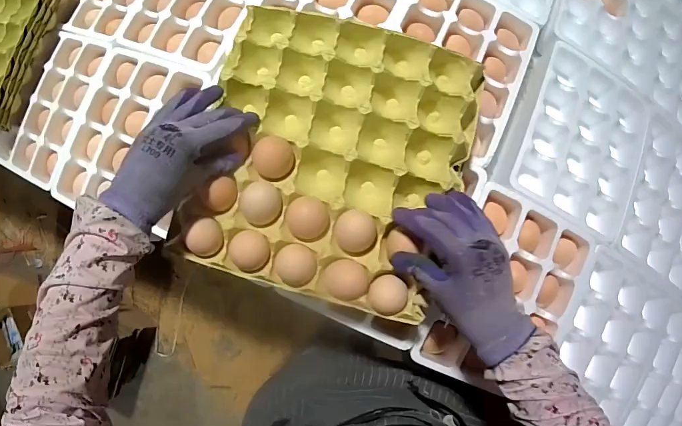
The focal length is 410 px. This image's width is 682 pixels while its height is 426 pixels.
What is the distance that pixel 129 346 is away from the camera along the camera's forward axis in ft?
3.949

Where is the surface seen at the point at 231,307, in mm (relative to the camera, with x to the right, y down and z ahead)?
(-365, 311, 1309)

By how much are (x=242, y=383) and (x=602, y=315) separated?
117.9cm

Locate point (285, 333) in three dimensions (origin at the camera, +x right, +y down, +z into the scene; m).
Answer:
(-0.180, 0.388, 1.272)

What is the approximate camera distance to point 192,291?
1.339 meters

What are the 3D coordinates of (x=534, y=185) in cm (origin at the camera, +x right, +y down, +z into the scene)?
(27.6, -4.5, 53.8)

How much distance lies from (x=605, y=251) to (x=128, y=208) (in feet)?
1.871

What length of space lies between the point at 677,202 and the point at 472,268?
0.455m

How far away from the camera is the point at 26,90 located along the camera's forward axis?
1.645ft

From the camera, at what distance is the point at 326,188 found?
0.421 meters

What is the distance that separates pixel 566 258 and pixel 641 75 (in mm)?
326

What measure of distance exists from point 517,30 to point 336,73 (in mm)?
309

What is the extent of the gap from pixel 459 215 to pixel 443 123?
0.435 ft

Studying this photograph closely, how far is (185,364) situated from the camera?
1330 millimetres

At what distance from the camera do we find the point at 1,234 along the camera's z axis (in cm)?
141.5

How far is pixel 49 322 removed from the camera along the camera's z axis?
258mm

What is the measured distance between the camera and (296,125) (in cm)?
44.9

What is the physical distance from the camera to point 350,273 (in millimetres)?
398
